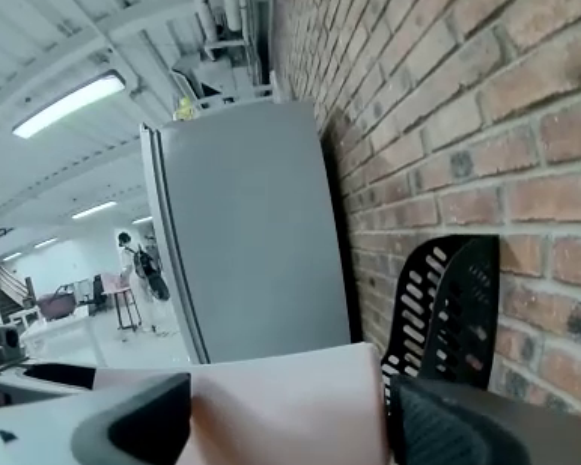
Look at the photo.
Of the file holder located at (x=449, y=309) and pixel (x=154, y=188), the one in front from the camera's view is the file holder located at (x=449, y=309).
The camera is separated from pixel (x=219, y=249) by 65 cm.
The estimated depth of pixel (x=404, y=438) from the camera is 7 cm.
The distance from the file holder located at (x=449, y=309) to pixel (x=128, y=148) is 386 cm.
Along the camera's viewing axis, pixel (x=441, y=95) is 28 cm out.
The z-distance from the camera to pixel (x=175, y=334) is 290 cm.
